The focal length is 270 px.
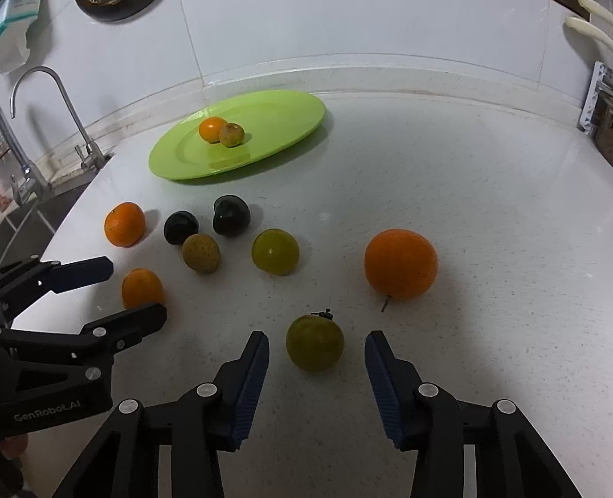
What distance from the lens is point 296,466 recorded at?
0.323 feet

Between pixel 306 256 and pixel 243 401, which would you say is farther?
pixel 306 256

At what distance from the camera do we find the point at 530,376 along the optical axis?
0.336 feet

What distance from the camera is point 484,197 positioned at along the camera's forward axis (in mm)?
195

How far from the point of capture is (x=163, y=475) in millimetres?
95

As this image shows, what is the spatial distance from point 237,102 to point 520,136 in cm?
40.2

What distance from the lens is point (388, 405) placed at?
0.238ft

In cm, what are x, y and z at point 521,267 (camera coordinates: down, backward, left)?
(1.1, -14.7, -14.9)

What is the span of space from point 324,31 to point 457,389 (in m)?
0.437

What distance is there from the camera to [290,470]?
3.84 inches

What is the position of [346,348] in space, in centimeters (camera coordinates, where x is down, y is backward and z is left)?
(5.1, -13.5, -2.1)

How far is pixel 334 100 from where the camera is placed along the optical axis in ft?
1.150

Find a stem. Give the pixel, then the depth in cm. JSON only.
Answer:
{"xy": [325, 315], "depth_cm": 13.1}

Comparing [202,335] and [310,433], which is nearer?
[310,433]

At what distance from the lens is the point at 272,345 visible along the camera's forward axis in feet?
0.464

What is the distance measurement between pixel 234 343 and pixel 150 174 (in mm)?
257

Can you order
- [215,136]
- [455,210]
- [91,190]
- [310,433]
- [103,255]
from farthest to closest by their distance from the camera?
[91,190] → [215,136] → [103,255] → [455,210] → [310,433]

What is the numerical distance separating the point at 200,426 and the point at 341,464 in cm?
8.0
